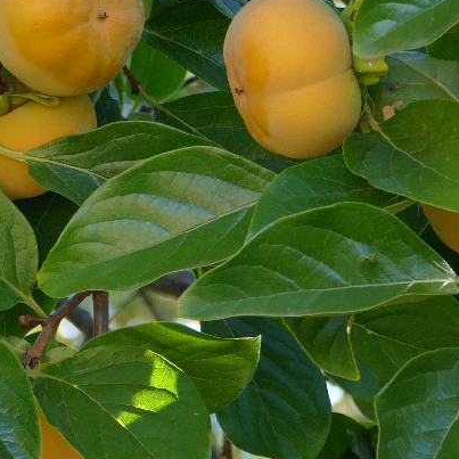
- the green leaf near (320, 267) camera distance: 0.67 meters
